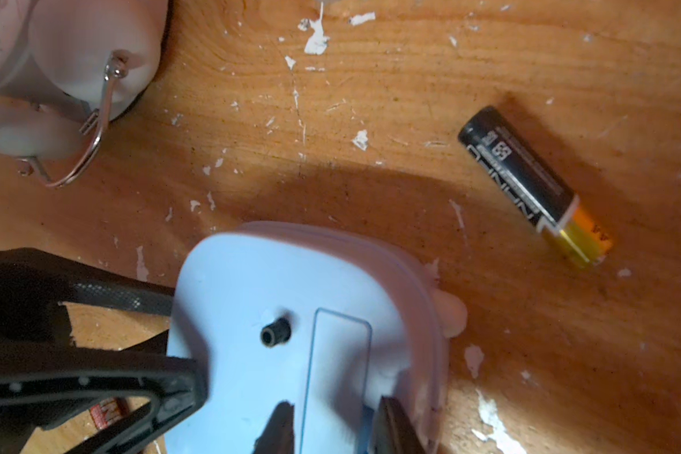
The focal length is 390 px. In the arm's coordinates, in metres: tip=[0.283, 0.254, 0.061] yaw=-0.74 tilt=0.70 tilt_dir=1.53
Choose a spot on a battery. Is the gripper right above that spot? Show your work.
Battery: pixel (521, 174)
Where the gripper would land: (351, 413)
Error right in the picture ≈ 0.039 m
Error up in the picture ≈ 0.059 m
Picture right, in the arm's axes = (cos(yaw), sin(yaw)) = (cos(-0.74), sin(-0.74)) = (0.738, -0.674)
Picture up, in the arm's axes = (-sin(yaw), cos(yaw)) = (0.674, 0.738)
Move = error right × picture right + error up × picture up = 0.039 × (0.738, -0.674) + 0.059 × (0.674, 0.738) = (0.069, 0.017) m
Target = tip + move = (0.283, 0.254) + (0.069, 0.017) = (0.352, 0.271) m
Length of the move = √(0.069² + 0.017²) = 0.071 m
Lined up (within 0.02 m)? 0.071 ≥ 0.02, so no
